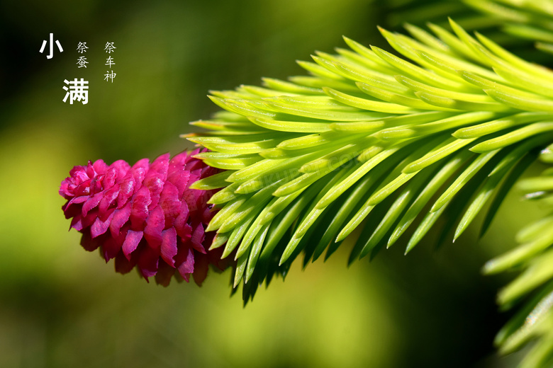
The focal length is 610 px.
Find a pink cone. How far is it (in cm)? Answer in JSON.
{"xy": [144, 215], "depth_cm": 7.4}
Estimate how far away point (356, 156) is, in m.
0.074
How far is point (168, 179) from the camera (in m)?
0.078
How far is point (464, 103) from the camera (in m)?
0.071
